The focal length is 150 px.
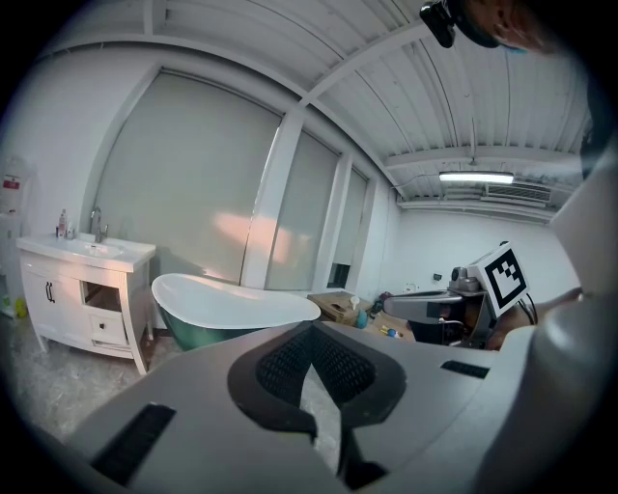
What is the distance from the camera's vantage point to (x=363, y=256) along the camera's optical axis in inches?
97.60

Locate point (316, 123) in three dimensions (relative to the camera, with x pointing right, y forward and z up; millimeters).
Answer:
(97, 1519, 1602)

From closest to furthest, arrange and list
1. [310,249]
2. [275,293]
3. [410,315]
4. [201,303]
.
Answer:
[410,315]
[201,303]
[275,293]
[310,249]

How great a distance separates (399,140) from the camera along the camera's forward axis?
1709mm

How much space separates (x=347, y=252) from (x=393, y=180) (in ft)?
5.909

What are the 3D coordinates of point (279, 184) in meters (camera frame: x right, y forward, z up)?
(-0.301, 1.420, 0.658)

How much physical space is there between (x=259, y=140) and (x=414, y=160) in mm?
2261

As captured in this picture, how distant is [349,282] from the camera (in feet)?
8.482

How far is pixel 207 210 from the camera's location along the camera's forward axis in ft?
3.813

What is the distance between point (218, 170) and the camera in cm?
115.3

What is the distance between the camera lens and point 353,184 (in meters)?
2.379

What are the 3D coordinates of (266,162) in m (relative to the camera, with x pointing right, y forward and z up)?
(-0.453, 1.421, 0.935)

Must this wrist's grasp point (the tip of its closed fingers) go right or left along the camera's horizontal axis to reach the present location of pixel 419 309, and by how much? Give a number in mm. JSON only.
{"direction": "right", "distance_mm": 133}

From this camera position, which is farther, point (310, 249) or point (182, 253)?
point (310, 249)

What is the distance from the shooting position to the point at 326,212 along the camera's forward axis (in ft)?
6.757

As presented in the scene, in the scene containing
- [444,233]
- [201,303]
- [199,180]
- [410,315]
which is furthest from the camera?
[444,233]

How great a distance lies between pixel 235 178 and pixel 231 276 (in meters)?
0.993

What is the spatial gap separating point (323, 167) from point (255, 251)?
149.0 centimetres

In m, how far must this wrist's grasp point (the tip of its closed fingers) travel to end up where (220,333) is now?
0.736

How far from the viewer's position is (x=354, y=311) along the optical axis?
1.340 metres

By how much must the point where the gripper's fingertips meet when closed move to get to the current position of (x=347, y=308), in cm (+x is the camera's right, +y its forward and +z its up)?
(37.7, 126.3, -55.0)

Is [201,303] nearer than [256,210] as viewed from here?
Yes

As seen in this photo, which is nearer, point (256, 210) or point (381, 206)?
point (256, 210)

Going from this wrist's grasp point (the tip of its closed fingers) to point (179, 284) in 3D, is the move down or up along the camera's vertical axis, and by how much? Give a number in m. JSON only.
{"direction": "down", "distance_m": 0.207}

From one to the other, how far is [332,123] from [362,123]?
432 mm

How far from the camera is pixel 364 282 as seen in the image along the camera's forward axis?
2626mm

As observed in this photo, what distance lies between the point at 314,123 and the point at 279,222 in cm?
137.4
